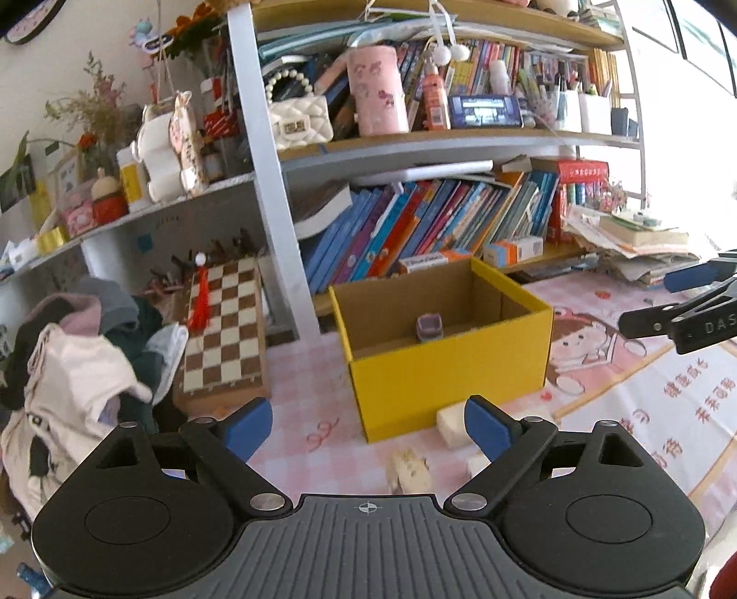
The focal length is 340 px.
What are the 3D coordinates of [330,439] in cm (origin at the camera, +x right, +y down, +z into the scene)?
(-4.7, 14.5, 39.3)

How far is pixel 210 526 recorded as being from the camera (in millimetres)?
49

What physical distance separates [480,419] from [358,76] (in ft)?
1.836

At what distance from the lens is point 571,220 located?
0.702 meters

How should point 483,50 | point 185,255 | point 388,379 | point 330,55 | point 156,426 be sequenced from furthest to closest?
point 185,255
point 483,50
point 330,55
point 156,426
point 388,379

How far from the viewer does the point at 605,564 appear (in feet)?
0.115

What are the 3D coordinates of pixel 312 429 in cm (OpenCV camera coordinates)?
(-7.1, 14.0, 41.2)

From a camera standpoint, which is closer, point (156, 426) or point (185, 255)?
point (156, 426)

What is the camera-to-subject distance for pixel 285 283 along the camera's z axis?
0.573 m

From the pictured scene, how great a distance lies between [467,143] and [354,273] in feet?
1.250

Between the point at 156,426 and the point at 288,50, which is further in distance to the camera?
the point at 288,50

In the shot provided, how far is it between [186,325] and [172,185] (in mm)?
225

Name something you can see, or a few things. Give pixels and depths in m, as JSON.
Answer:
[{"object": "yellow box", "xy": [442, 350], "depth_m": 0.337}, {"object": "pink worktop", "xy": [318, 369], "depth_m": 0.528}, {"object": "small purple toy", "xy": [429, 327], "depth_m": 0.529}]

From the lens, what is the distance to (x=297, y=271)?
0.571 metres

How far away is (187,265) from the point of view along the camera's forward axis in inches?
26.79

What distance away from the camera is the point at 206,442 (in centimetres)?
7.9

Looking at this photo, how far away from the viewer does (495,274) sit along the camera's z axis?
46.7 cm
